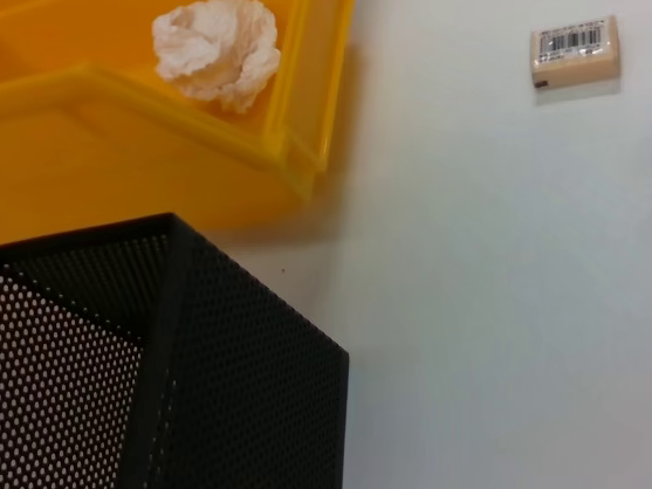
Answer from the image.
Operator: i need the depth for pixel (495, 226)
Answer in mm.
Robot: 265 mm.
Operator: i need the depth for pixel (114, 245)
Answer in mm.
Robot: 195 mm.
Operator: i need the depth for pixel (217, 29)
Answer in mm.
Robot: 326 mm.
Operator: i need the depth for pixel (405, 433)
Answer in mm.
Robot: 244 mm.
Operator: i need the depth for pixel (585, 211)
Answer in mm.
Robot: 253 mm.
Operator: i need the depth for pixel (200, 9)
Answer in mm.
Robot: 331 mm.
